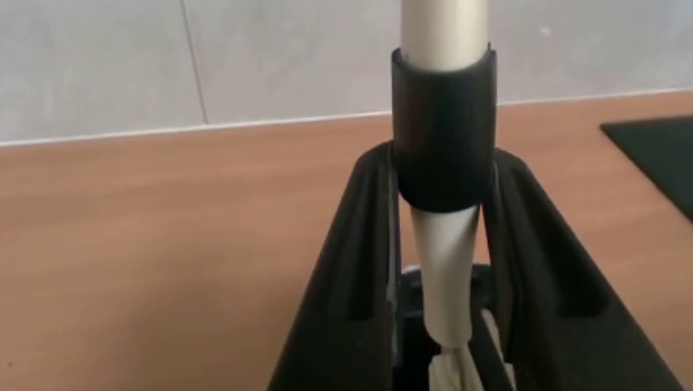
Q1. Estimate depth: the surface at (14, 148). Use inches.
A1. 23 inches

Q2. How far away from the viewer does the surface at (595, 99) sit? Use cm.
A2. 68 centimeters

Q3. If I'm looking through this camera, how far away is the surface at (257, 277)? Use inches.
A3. 18 inches

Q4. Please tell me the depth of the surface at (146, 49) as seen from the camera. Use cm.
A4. 56 centimeters

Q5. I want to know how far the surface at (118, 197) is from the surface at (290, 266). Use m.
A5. 0.19 meters

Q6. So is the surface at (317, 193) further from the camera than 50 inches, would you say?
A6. no

